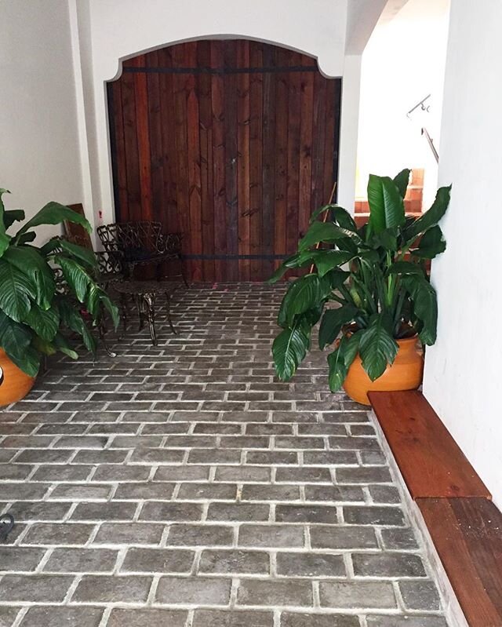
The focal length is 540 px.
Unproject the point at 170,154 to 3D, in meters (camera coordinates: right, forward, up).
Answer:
(-0.88, 5.94, 1.75)

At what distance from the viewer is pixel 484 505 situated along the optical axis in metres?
1.94

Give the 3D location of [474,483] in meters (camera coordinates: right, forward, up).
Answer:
(0.85, 2.06, -0.65)

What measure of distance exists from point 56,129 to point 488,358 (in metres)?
4.23

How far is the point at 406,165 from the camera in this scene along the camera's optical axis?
743cm

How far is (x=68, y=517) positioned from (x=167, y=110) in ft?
15.5

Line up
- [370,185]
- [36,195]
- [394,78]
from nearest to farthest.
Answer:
[370,185] → [36,195] → [394,78]

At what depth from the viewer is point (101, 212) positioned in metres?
5.86

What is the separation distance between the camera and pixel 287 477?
95.4 inches

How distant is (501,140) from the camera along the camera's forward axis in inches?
75.2

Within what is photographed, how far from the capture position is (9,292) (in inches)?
112

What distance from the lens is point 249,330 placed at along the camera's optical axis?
452cm

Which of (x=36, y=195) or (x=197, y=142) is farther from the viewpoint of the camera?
(x=197, y=142)

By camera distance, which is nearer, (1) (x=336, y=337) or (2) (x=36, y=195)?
(1) (x=336, y=337)

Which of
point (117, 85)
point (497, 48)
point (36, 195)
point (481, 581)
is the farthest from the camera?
point (117, 85)

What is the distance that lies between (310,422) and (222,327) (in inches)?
72.4

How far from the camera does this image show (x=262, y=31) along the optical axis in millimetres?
5406

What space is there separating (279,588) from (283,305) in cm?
152

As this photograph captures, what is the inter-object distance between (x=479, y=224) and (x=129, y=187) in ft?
15.2

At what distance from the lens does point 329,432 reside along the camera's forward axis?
281 cm

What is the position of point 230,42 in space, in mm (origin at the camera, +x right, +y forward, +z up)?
(-218, 5688, 2844)

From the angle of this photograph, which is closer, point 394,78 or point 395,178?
point 395,178

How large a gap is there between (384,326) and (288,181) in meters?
3.50
